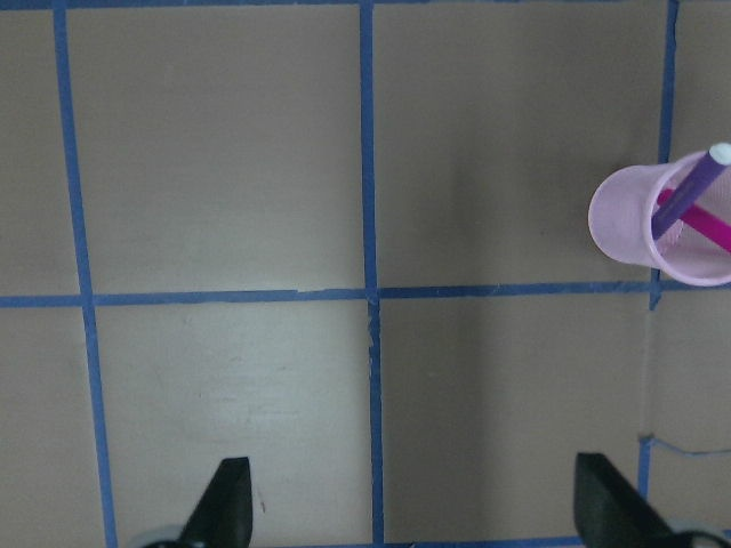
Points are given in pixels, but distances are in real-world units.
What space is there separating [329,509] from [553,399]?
8.79 inches

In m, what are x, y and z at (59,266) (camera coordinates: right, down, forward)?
(-0.258, -0.008, 0.443)

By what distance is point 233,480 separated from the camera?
0.426 ft

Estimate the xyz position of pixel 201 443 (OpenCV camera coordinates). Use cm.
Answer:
(-14.7, 14.8, 46.7)

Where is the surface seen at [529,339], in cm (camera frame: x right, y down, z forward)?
(13.9, 5.5, 45.8)

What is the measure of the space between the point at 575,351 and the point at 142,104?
0.416 meters

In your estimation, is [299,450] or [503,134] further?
[299,450]

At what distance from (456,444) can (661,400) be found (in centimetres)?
18.6

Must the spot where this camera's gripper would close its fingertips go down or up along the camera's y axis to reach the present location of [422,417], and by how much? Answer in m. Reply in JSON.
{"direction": "down", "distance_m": 0.067}

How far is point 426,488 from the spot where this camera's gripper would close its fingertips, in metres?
0.346

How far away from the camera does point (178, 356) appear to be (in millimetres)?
456

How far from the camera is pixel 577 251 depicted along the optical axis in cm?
44.8

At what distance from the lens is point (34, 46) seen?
16.44 inches

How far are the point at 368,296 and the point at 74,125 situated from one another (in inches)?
10.87

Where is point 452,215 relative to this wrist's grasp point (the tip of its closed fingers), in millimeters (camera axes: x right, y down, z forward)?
(58, -108, 282)

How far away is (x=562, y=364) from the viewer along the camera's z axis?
0.462 metres

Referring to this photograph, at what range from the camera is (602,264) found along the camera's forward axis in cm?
45.0

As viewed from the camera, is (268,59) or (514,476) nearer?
(268,59)

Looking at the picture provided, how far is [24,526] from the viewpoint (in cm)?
47.6

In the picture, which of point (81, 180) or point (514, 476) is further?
point (514, 476)

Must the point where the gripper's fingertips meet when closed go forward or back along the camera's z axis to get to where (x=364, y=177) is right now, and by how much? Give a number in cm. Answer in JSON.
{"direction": "forward", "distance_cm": 27.7}

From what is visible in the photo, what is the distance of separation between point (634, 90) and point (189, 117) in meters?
0.362

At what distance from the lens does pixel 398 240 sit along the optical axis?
1.458ft

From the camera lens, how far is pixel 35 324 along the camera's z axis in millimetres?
450

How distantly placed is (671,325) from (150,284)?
1.469 feet
